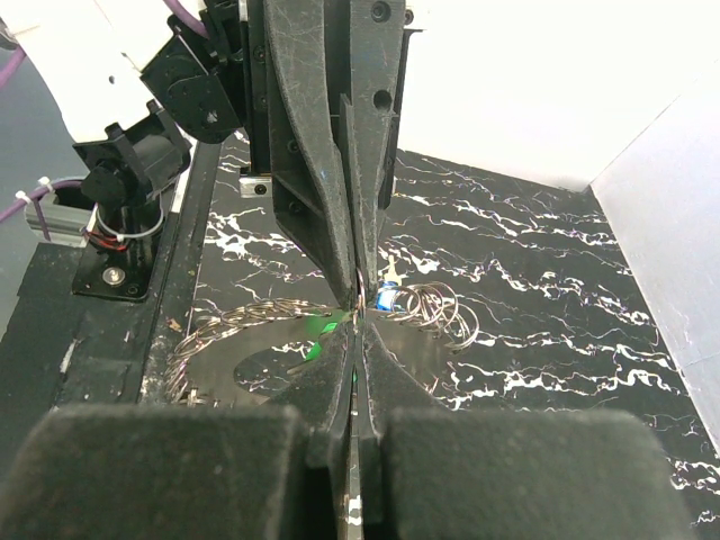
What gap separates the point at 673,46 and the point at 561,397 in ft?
1.843

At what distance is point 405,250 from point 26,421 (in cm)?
45.0

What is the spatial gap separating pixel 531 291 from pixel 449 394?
0.773 ft

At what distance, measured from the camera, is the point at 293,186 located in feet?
0.642

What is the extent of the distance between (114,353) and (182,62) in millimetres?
283

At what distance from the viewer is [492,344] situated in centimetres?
57.1

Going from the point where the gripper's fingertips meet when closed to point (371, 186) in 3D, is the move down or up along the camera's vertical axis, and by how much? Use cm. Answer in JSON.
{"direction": "up", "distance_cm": 5.3}

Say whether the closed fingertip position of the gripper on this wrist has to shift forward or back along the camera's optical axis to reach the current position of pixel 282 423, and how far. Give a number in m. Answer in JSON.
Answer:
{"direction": "back", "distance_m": 0.115}

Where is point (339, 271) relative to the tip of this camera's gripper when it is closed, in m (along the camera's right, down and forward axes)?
(-0.006, -0.021, 0.013)

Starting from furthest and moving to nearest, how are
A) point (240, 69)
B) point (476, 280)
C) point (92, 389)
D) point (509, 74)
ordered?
point (509, 74) → point (476, 280) → point (92, 389) → point (240, 69)

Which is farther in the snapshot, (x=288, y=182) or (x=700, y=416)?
(x=700, y=416)

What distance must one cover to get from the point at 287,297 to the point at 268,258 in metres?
0.057

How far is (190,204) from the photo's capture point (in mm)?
545

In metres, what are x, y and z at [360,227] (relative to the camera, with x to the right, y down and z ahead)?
(0.000, -0.017, 0.163)

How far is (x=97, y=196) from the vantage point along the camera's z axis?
406 mm

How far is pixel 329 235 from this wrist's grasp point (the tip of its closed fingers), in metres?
0.041

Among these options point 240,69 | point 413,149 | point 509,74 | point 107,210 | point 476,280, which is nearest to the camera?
point 240,69

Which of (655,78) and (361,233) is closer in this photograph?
(361,233)

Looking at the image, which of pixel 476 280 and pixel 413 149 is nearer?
pixel 476 280

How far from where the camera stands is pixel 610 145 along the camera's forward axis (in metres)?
0.817

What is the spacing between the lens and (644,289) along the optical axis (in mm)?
748

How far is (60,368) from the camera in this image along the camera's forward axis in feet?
1.286

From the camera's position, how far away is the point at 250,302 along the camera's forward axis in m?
0.491

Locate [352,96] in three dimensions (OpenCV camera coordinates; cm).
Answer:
(-0.3, -6.9, 17.0)

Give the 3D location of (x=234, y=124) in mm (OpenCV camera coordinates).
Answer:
(-81, -97, 283)

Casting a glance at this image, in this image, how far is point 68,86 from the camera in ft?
1.120

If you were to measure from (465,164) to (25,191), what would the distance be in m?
0.636
